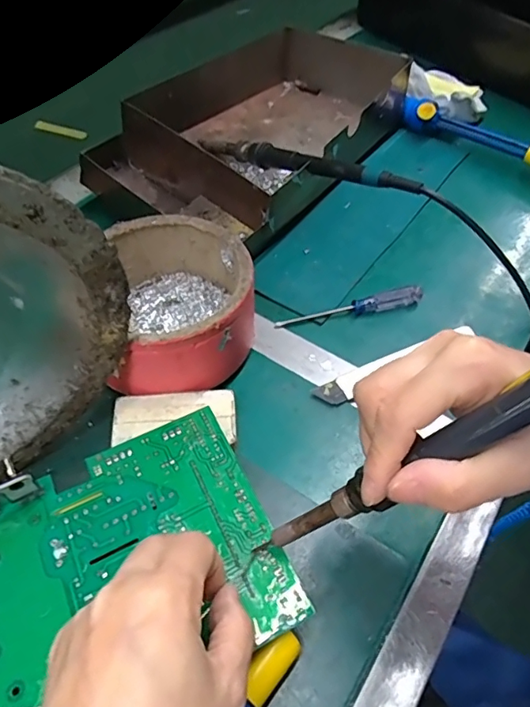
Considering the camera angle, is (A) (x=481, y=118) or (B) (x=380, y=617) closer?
(B) (x=380, y=617)

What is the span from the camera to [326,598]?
0.895ft

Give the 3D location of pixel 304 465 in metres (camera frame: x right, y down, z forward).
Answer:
(0.025, 0.071, 0.323)

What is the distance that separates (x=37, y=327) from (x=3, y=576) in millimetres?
129

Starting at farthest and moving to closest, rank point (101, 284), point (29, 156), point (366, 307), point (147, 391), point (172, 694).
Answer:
point (29, 156) > point (366, 307) > point (147, 391) > point (101, 284) > point (172, 694)

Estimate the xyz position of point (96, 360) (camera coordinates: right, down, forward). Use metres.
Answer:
(-0.094, 0.004, 0.283)

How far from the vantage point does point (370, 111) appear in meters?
0.500

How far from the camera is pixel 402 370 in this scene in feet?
0.661

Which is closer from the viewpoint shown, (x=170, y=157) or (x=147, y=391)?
(x=147, y=391)

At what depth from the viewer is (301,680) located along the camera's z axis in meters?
0.249

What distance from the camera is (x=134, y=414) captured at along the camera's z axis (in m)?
0.322

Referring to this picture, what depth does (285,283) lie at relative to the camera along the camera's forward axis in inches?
16.30

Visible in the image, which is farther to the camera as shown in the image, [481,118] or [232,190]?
[481,118]

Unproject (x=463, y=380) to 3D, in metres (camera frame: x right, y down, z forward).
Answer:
(0.070, 0.010, 0.180)

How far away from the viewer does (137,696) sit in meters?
0.156

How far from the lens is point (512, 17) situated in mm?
585

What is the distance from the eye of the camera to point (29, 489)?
25.5 cm

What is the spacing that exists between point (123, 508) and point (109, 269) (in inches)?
4.86

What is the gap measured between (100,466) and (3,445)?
6.4cm

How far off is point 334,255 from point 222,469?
0.230 metres

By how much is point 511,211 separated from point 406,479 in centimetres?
40.5

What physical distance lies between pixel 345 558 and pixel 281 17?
0.770 metres

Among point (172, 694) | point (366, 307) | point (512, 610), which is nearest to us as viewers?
point (172, 694)
